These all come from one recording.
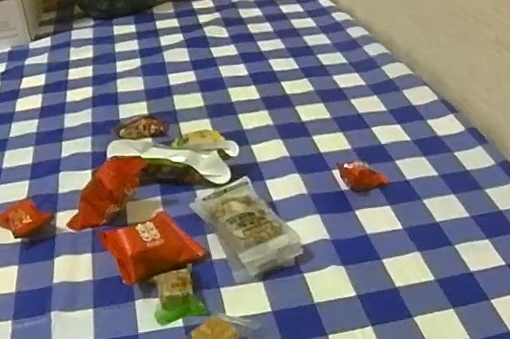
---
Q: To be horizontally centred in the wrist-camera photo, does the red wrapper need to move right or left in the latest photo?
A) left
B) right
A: B) right
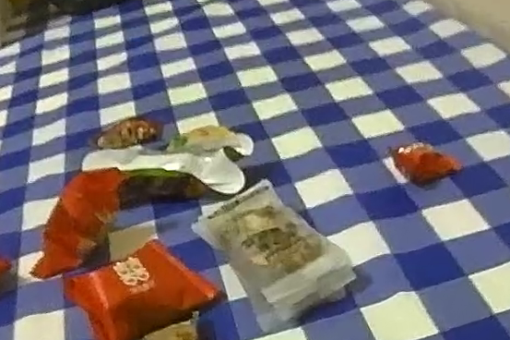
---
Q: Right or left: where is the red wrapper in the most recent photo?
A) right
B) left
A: B) left
